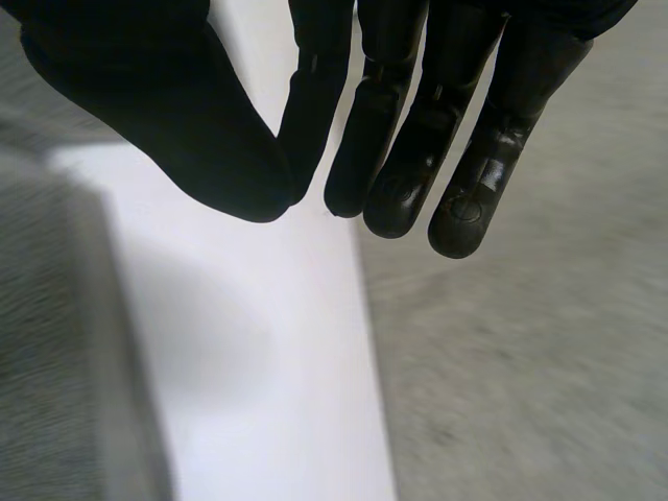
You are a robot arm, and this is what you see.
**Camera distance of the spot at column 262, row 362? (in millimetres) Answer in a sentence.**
From the lens, the spot at column 262, row 362 is about 345mm away.

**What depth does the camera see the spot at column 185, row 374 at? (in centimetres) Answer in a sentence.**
The distance from the camera to the spot at column 185, row 374 is 27.0cm.

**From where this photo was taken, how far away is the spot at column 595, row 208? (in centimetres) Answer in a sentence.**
The distance from the camera to the spot at column 595, row 208 is 50.4cm.

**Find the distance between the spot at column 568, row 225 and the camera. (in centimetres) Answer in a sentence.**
The distance between the lens and the spot at column 568, row 225 is 51.2cm.

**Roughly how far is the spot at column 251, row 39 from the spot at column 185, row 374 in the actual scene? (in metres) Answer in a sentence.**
The real-world distance between the spot at column 251, row 39 and the spot at column 185, row 374 is approximately 0.452m.

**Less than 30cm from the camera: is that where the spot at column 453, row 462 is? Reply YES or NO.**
NO.

